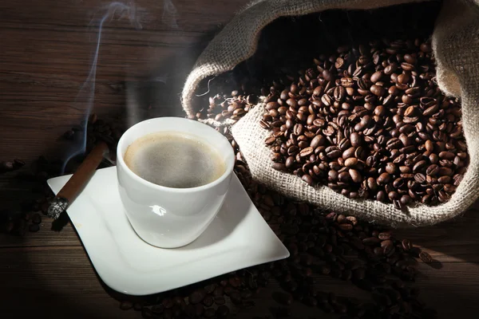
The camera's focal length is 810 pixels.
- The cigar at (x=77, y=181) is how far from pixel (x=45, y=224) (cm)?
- ~3.7 centimetres.
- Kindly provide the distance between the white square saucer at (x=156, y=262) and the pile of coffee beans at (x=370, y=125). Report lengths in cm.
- ~18.9 centimetres.
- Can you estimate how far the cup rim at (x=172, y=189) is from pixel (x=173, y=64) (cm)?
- ~27.4 centimetres.
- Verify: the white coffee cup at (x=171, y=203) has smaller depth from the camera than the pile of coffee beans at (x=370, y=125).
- Yes.
